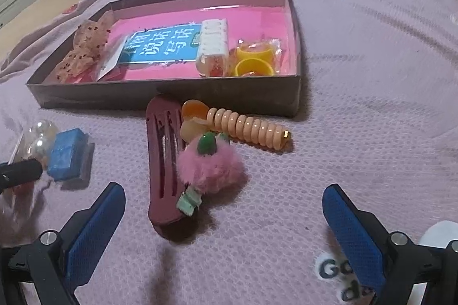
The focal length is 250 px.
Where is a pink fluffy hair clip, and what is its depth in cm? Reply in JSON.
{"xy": [209, 165], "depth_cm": 13.9}
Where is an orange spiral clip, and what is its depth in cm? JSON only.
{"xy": [262, 132], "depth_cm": 16.8}
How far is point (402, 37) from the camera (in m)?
0.244
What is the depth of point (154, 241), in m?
0.137
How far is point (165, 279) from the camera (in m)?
0.119
